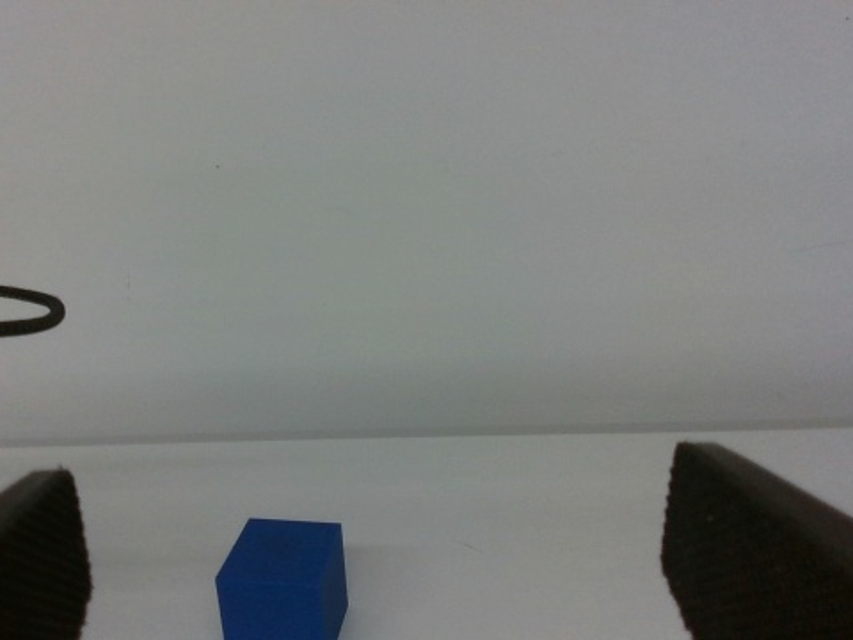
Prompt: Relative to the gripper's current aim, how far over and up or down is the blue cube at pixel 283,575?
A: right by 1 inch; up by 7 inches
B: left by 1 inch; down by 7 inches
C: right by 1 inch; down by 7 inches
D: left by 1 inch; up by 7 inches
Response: B

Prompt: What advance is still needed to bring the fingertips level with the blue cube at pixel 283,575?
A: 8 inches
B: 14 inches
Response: A

